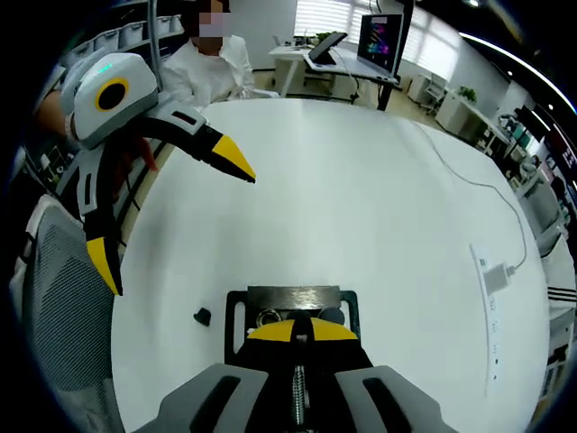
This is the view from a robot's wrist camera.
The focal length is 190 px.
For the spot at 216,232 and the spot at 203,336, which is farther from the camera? The spot at 216,232 is the farther one.
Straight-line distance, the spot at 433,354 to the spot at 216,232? About 31.8 cm apart.
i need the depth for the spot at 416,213 26.4 cm, roughly.
